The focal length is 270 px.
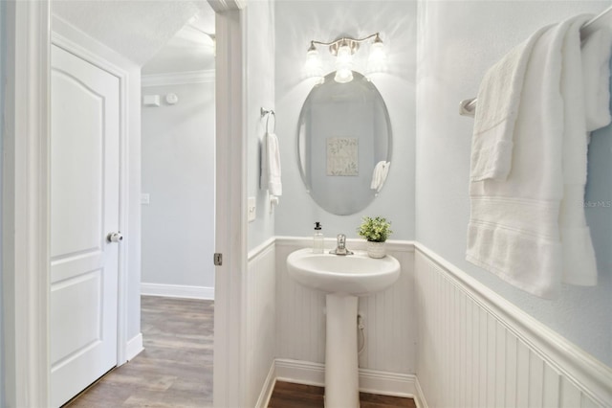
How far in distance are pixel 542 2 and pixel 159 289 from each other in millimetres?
3694

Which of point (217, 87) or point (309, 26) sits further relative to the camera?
point (309, 26)

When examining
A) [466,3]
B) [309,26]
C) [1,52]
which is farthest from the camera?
[309,26]

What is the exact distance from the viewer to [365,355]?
1.72 m

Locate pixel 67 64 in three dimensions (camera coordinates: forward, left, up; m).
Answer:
(1.49, 1.32, 0.77)

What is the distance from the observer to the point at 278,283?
5.86 feet

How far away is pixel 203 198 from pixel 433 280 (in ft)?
8.27

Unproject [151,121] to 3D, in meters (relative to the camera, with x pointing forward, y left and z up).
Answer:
(3.10, 1.77, 0.95)

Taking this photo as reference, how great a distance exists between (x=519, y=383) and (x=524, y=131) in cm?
62

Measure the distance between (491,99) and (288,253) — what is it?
1.41 m

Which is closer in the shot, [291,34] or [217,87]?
[217,87]

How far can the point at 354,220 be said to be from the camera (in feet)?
5.78

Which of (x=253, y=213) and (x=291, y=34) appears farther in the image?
(x=291, y=34)

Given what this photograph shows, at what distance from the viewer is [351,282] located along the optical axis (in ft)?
4.02

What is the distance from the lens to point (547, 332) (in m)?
0.58

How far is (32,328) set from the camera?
405 mm

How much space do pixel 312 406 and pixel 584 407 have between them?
1396 mm

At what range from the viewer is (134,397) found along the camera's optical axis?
1.61 m

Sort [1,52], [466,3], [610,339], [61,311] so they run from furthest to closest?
[61,311], [466,3], [610,339], [1,52]

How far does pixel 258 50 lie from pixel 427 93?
0.94 meters

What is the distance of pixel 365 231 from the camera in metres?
1.62

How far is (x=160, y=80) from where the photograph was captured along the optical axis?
10.0ft

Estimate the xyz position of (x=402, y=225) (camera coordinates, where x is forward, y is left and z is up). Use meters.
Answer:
(1.72, -0.61, -0.14)
